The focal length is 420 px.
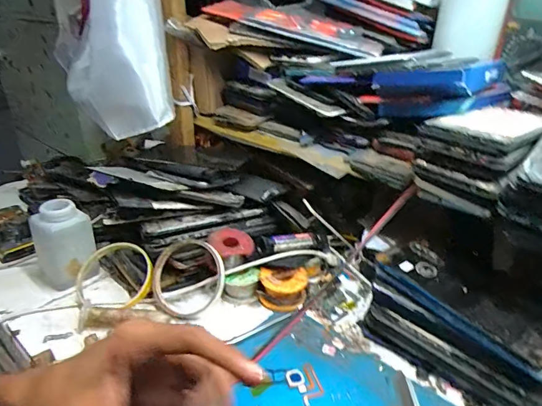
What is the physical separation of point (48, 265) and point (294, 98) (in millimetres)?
357

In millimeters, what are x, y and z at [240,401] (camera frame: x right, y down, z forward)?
(-26, 170, 356)

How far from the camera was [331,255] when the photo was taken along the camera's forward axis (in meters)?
0.53

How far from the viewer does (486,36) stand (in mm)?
569

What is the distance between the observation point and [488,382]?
0.35 m

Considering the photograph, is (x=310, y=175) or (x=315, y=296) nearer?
(x=315, y=296)

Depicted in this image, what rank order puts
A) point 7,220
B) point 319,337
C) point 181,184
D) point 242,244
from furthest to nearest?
point 7,220, point 181,184, point 242,244, point 319,337

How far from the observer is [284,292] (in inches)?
18.23

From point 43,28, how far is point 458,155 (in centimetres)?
99.3

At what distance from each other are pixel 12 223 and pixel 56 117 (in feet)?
1.79

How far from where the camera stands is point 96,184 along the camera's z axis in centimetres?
62.0

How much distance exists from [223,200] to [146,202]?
95 mm

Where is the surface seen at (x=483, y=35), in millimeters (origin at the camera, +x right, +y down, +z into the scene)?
(288, -228, 568)

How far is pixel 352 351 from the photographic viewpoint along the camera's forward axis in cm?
41.5

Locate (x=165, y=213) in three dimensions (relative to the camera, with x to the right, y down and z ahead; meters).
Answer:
(-0.135, 0.013, 0.536)

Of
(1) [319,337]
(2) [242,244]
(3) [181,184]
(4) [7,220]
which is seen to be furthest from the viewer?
(4) [7,220]

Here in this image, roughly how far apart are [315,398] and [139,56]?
504 mm

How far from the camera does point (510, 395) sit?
1.107ft

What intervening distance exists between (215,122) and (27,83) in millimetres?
733

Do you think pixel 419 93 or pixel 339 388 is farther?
pixel 419 93

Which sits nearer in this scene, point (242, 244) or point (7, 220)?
point (242, 244)

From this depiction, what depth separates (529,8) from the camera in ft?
1.70

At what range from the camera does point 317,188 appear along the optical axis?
0.57 meters
